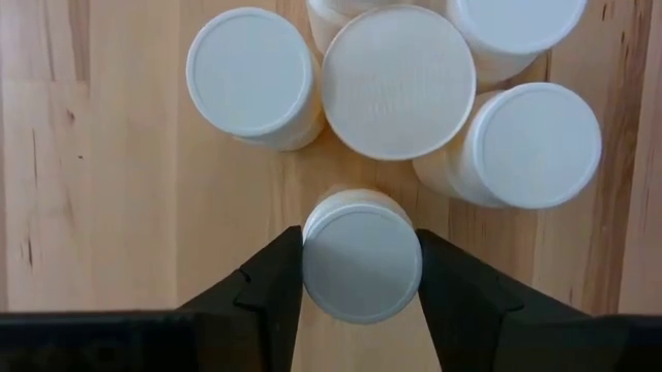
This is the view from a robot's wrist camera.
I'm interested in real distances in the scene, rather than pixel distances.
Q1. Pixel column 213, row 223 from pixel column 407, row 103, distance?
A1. 4.6in.

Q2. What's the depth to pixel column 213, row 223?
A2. 6.6in.

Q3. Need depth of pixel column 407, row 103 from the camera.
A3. 3.8in.

